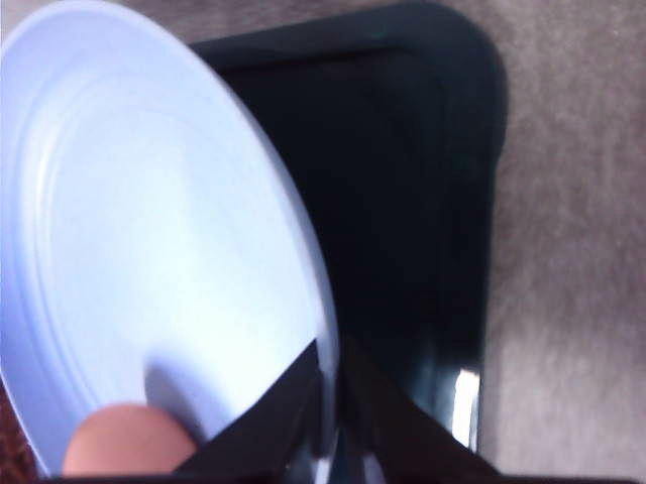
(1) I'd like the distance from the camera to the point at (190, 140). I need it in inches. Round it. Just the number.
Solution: 6
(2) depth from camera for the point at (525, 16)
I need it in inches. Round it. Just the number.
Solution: 4
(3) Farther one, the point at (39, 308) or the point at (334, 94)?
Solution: point at (39, 308)
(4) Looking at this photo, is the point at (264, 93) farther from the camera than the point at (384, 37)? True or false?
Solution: true
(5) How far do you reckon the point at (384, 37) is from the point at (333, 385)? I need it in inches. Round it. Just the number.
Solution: 3
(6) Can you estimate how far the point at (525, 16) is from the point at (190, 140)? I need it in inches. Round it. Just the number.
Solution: 4
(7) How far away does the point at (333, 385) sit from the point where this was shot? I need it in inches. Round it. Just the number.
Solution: 4
